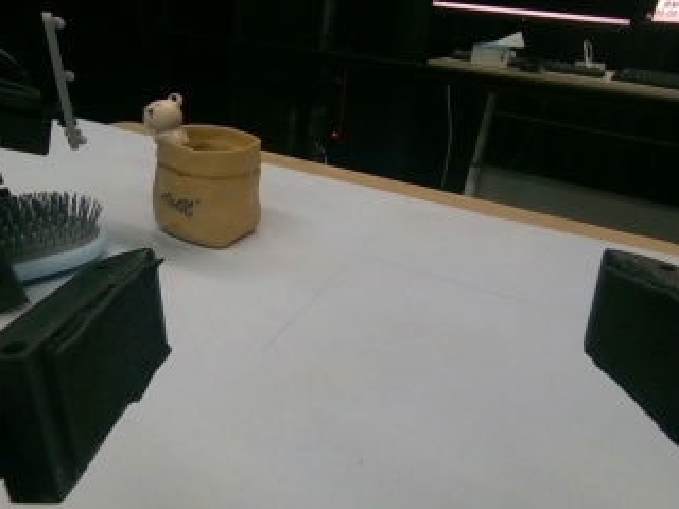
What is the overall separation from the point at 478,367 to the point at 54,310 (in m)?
0.232

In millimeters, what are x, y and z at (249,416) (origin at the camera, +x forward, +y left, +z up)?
(214, 42, -76)

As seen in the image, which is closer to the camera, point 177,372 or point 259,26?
point 177,372

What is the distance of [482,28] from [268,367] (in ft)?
5.673

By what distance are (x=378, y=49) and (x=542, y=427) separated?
168.0 cm

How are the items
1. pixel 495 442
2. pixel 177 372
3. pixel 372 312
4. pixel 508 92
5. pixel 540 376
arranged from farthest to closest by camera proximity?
pixel 508 92 > pixel 372 312 > pixel 540 376 > pixel 177 372 > pixel 495 442

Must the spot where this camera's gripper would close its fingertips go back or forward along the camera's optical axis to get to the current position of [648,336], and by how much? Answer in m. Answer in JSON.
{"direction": "back", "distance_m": 0.032}

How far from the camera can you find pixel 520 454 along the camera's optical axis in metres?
0.208

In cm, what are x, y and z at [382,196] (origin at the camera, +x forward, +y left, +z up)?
(48.7, -4.6, 6.1)

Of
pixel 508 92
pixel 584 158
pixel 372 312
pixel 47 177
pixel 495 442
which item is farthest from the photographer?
pixel 584 158

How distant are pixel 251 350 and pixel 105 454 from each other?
0.087 metres

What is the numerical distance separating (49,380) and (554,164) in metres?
1.881

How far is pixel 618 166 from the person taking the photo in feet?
5.292

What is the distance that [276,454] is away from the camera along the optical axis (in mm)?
198

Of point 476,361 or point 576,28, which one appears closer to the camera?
point 476,361

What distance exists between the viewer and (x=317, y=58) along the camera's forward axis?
1208mm

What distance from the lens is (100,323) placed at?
0.071 metres

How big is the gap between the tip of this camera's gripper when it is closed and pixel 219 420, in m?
0.136

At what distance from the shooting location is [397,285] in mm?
330

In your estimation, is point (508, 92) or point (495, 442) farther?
point (508, 92)

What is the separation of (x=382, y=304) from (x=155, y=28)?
1.475 m

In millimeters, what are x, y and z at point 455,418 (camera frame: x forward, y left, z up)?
(224, -56, -80)

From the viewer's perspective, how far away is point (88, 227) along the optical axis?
0.316 m

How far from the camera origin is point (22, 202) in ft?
1.017

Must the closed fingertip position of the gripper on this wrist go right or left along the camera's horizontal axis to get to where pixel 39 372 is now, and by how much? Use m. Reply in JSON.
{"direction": "left", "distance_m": 0.047}

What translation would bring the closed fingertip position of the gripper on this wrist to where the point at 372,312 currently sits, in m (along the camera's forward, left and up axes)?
(0.185, -0.013, -0.031)

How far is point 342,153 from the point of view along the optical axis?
2.156 meters
